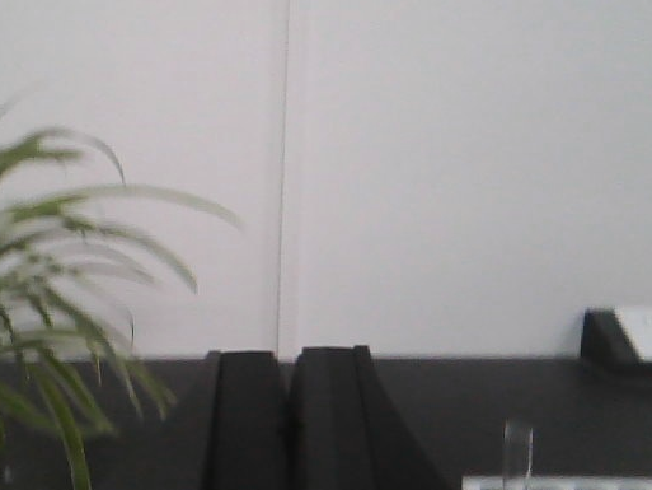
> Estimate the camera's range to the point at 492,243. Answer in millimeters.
903
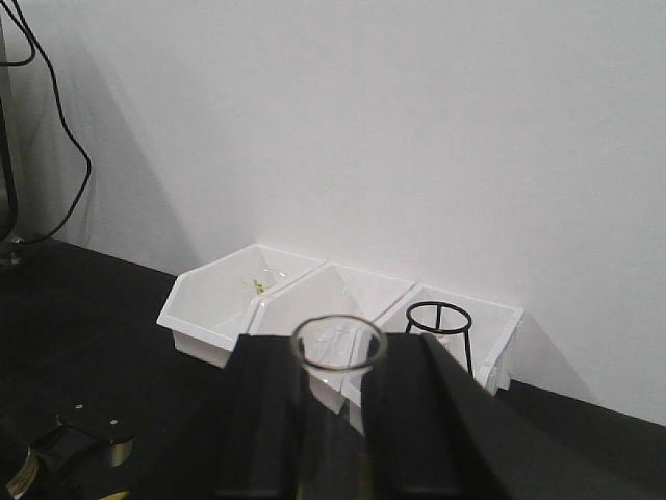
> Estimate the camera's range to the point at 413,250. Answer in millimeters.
787
